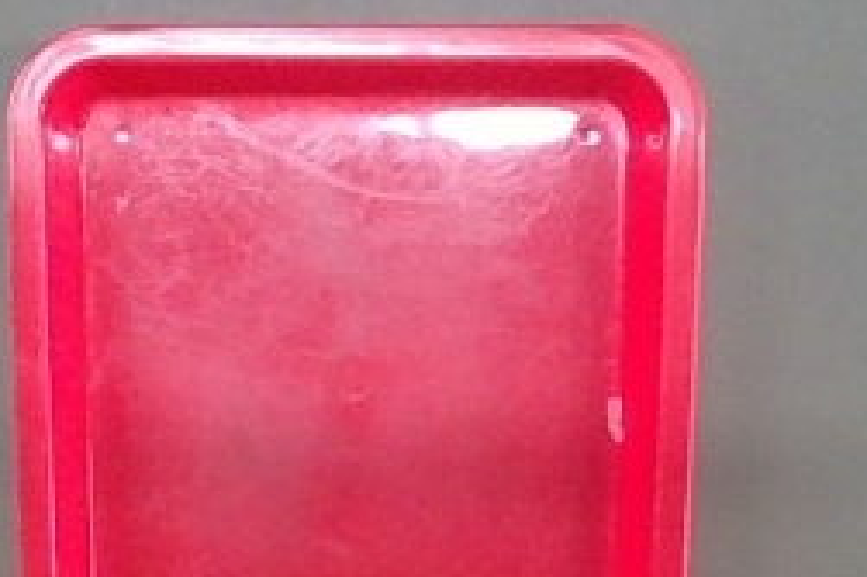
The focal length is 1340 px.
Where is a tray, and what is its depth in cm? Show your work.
Pixel: (357, 288)
Endpoints: (22, 443), (689, 443)
Apparent size = 689 - 22 = 667 px
Real size ≈ 26.3 cm
Distance = focal length × real size / apparent size = 1340 × 26.3 / 667 = 52.8 cm
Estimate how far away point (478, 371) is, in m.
0.550
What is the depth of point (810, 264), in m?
0.541
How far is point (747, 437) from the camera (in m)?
0.552
